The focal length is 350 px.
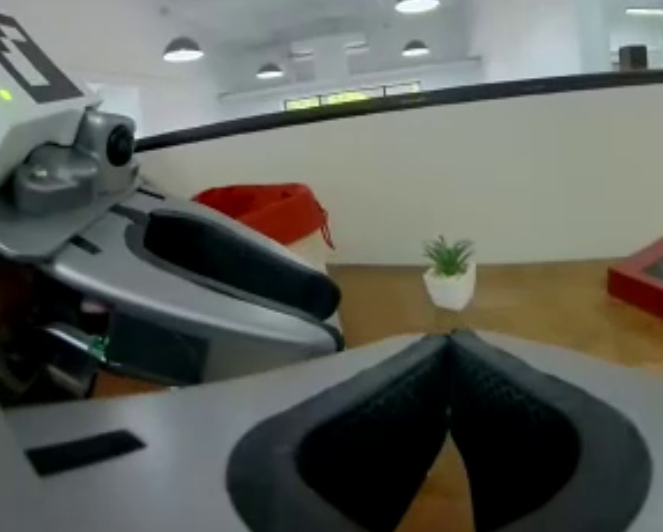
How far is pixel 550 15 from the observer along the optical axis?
239.5 centimetres

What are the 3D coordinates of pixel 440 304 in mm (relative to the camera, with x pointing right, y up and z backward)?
(132, -52, -436)

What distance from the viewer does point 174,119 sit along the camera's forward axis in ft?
17.44

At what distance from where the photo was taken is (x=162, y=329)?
116mm

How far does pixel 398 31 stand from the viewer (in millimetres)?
4898

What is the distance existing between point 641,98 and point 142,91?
595.7cm

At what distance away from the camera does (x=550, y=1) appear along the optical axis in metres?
2.28

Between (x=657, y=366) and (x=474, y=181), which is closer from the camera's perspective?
(x=657, y=366)

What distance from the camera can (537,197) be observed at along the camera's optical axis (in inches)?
23.19

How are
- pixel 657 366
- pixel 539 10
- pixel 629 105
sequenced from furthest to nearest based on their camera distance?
pixel 539 10 → pixel 629 105 → pixel 657 366

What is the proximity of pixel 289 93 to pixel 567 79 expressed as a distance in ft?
19.48

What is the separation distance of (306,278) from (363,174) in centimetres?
49.7

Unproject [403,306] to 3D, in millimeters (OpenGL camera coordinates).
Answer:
(92, -56, -473)

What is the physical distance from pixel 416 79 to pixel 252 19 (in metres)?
2.93

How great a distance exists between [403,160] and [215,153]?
1.219 feet

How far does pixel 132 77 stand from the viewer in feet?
15.09

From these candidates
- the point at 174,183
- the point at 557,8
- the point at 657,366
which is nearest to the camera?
the point at 657,366

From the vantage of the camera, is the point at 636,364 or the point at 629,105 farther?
the point at 629,105

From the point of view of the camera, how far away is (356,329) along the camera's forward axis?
1.490ft

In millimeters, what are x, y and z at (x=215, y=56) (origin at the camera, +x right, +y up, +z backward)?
(-2305, 3533, -5727)

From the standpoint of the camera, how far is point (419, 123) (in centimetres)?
58.5

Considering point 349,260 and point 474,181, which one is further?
point 349,260
